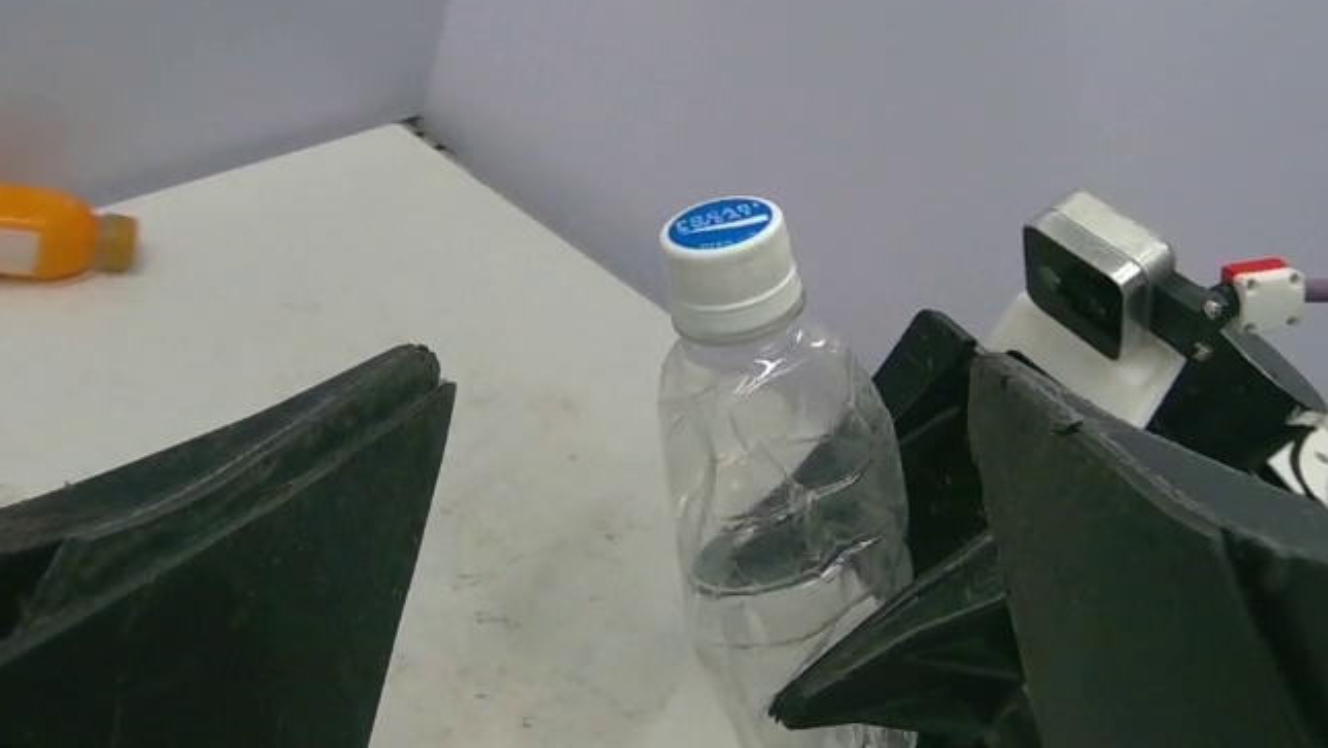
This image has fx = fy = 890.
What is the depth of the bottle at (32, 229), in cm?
61.0
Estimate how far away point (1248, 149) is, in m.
0.69
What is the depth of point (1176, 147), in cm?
70.5
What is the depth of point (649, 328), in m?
0.86
